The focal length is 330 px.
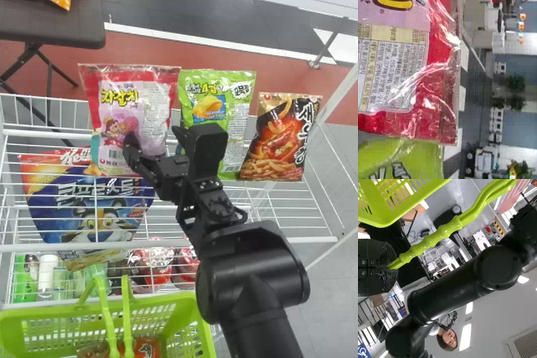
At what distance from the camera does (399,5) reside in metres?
0.191

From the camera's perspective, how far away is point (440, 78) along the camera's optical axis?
219 millimetres

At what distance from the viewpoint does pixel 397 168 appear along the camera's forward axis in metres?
0.216

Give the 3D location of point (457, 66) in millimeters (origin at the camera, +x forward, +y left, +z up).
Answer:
(226, -6, 16)

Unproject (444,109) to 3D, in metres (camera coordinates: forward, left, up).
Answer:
(0.222, 0.002, -0.013)

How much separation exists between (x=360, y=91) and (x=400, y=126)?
1.44 inches

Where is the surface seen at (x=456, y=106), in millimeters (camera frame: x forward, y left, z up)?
(224, -5, -11)

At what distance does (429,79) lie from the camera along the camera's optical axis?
214 mm

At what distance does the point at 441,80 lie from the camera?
8.63 inches

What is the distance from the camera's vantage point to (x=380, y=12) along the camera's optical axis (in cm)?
18.6

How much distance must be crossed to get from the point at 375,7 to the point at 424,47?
4.1 cm

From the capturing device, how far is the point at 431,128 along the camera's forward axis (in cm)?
22.0

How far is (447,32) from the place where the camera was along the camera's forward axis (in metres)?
0.217

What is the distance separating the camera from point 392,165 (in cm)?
21.4
